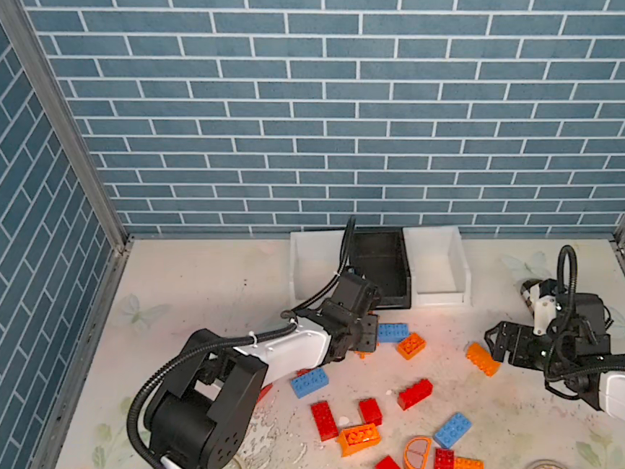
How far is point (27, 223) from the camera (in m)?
0.92
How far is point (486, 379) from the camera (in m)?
1.00
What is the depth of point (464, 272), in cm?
107.7
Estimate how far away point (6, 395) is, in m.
0.87
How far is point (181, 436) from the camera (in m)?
0.55
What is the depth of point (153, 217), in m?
1.23
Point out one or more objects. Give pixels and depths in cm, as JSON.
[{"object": "small red lego", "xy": [369, 410], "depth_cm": 93.4}, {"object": "red lego", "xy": [417, 393], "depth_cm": 96.3}, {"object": "orange arch lego", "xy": [418, 449], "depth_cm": 87.9}, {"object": "red tall lego", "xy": [323, 418], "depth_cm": 92.9}, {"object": "orange lego", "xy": [352, 440], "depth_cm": 89.5}, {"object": "orange lego near bins", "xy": [410, 347], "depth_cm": 103.0}]
